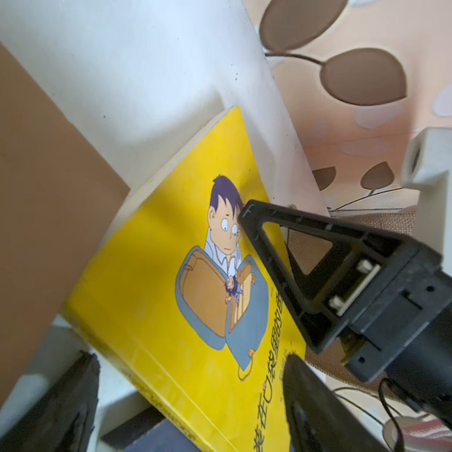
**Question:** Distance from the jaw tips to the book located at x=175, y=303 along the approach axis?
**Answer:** 2.0 centimeters.

